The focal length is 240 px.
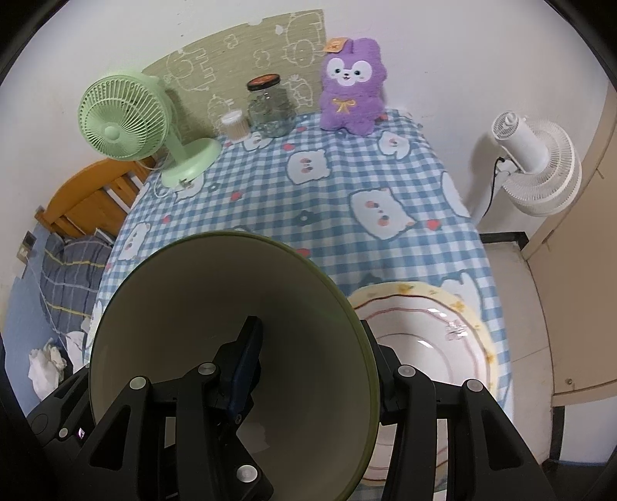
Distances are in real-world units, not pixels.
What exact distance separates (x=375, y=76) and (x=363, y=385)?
495mm

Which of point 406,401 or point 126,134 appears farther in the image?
point 126,134

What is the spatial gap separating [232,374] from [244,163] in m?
0.458

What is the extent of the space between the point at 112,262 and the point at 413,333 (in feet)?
1.874

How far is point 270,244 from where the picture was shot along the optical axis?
0.088 meters

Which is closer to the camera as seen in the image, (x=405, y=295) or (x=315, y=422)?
(x=315, y=422)

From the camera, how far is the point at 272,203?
0.374 m

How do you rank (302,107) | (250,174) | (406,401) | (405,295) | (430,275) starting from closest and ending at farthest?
(406,401) → (405,295) → (430,275) → (250,174) → (302,107)

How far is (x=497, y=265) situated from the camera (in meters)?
0.948

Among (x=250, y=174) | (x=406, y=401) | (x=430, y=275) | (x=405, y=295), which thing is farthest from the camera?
(x=250, y=174)

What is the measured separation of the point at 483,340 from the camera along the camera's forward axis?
0.581 feet

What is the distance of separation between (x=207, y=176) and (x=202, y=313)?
42.5cm

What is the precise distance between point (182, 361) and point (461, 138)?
794mm

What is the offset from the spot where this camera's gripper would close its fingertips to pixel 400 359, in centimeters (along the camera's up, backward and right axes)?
(-5.8, -8.0, 9.2)

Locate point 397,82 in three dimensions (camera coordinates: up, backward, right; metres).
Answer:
(0.433, -0.411, 0.214)

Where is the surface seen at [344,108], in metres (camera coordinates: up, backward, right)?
(0.306, -0.391, 0.074)

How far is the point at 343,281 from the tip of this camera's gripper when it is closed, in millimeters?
165

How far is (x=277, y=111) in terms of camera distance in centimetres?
41.8

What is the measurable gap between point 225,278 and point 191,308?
29 millimetres

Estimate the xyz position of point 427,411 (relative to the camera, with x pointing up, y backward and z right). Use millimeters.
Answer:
(-44, -54, 36)

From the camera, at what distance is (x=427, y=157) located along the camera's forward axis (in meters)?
0.359

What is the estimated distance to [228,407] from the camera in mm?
64

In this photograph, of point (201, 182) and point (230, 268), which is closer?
point (230, 268)

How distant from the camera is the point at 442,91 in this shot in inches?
16.01

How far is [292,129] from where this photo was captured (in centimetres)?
48.3

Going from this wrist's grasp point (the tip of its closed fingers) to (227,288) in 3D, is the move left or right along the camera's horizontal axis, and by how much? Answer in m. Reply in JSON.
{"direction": "left", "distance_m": 0.040}

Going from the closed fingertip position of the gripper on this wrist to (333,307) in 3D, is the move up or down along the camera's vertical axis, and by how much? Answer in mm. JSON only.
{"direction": "up", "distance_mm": 22}
